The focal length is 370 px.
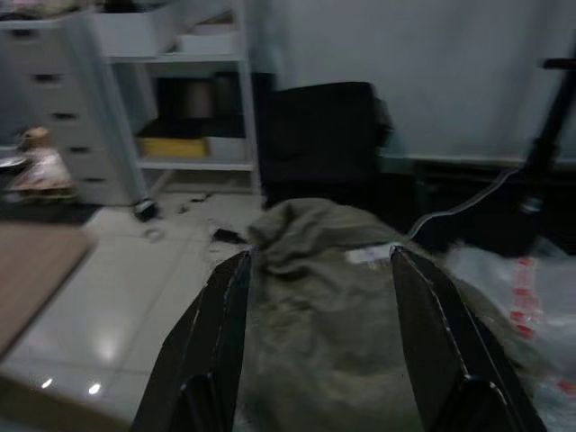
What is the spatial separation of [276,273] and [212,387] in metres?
0.613

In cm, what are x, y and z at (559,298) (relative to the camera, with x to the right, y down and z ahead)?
(59.8, 18.7, 81.6)

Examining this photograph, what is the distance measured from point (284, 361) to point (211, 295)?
540 millimetres

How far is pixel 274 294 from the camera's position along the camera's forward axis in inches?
26.04

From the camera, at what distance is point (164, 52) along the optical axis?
1.270 metres

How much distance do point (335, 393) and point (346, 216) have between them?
0.307m

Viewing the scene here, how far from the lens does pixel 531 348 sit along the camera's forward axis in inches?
24.50

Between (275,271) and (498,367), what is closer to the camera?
(498,367)

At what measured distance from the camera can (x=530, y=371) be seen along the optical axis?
59.9 cm

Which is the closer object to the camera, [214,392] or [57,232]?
[214,392]

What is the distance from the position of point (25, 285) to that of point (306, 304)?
40.4 cm

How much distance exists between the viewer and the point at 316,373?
58.1 centimetres

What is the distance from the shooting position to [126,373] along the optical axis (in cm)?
99.8

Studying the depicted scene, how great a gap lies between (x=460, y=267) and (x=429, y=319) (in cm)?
92.1

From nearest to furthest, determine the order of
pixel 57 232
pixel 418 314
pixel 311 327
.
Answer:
pixel 418 314 → pixel 57 232 → pixel 311 327

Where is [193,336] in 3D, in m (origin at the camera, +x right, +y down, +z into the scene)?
(-0.020, 0.025, 0.076)

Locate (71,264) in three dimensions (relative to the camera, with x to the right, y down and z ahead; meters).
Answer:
(-0.212, 0.048, 0.353)

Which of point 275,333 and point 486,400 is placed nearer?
point 486,400

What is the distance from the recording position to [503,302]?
0.838 m

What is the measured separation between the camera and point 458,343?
0.239 ft

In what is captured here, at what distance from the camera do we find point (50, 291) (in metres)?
0.330

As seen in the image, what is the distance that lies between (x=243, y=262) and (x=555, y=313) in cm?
92.7

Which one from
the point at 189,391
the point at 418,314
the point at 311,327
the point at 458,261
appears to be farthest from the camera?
the point at 458,261
